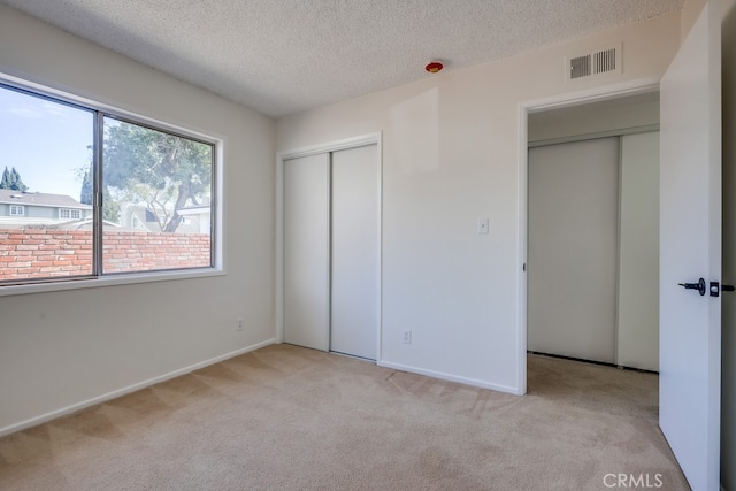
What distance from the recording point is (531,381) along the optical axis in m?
2.71

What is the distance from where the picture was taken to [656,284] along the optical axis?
294 cm

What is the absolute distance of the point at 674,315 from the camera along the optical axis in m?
1.75

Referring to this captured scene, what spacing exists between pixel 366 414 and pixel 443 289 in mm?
1140

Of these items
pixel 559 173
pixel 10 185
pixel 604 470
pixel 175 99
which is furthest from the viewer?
pixel 559 173

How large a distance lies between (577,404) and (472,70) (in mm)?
2568

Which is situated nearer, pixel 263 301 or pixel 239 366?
pixel 239 366

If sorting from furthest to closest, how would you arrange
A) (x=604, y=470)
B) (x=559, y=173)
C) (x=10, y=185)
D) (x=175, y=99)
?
(x=559, y=173), (x=175, y=99), (x=10, y=185), (x=604, y=470)

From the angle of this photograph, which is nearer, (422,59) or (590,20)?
(590,20)

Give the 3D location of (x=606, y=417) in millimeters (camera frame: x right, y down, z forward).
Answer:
(1519, 1098, 2127)

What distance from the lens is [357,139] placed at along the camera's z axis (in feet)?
10.5

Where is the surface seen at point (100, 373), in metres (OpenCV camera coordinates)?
(-1.90, 0.91, 2.37)

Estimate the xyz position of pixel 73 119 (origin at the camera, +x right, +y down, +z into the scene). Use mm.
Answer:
(-2034, -872, 2305)

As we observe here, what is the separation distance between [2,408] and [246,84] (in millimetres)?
2787

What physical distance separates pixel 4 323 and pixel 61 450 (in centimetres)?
81

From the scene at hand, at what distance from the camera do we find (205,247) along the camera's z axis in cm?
321

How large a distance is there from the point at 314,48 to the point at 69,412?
297 cm

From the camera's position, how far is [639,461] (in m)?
1.71

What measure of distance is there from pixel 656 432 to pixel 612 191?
2.07 meters

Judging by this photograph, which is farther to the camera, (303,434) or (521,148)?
(521,148)

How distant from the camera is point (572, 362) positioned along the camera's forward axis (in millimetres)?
3162

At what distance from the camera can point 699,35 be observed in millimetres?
1470

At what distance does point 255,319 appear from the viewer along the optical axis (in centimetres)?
360
